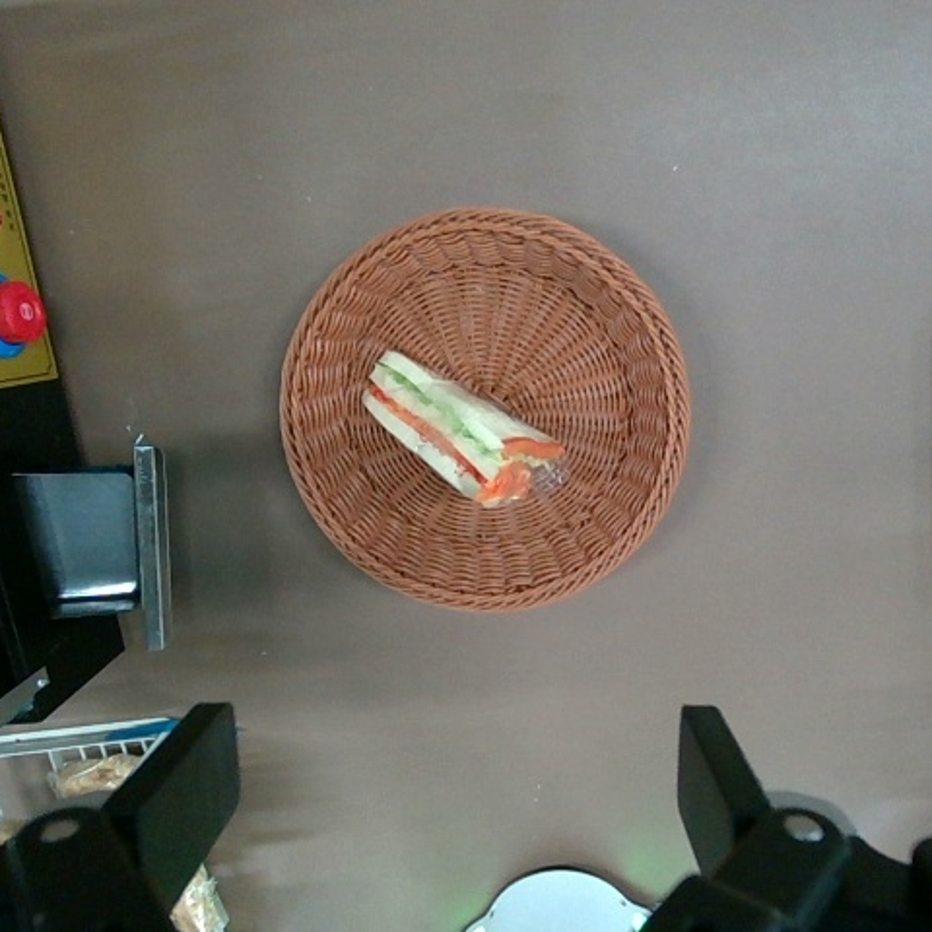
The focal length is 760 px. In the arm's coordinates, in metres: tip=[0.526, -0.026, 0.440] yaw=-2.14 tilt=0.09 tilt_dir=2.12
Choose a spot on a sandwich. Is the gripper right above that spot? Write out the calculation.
Sandwich: pixel (463, 432)
Where the gripper would land: (519, 423)
Error right in the image ≈ -0.036 m
Error up in the image ≈ 0.000 m
Image right, in the arm's axes = (cos(yaw), sin(yaw)) = (cos(-2.14), sin(-2.14)) = (-0.539, -0.842)
Image up, in the arm's axes = (-sin(yaw), cos(yaw)) = (0.842, -0.539)
Move = error right × image right + error up × image up = -0.036 × (-0.539, -0.842) + 0.000 × (0.842, -0.539) = (0.019, 0.030) m
New position = tip + move = (0.526, -0.026) + (0.019, 0.030) = (0.545, 0.004) m
Distance to move = √(0.019² + 0.030²) = 0.036 m
Lined up (within 0.02 m)? 0.036 ≥ 0.02, so no
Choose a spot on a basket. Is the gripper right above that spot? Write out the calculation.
Basket: pixel (610, 329)
Where the gripper would land: (519, 423)
Error right in the image ≈ 0.066 m
Error up in the image ≈ 0.059 m
Image right, in the arm's axes = (cos(yaw), sin(yaw)) = (cos(-2.14), sin(-2.14)) = (-0.539, -0.842)
Image up, in the arm's axes = (-sin(yaw), cos(yaw)) = (0.842, -0.539)
Move = error right × image right + error up × image up = 0.066 × (-0.539, -0.842) + 0.059 × (0.842, -0.539) = (0.014, -0.087) m
New position = tip + move = (0.526, -0.026) + (0.014, -0.087) = (0.540, -0.113) m
Distance to move = √(0.014² + (-0.087)²) = 0.088 m
Lined up (within 0.02 m)? 0.088 ≥ 0.02, so no
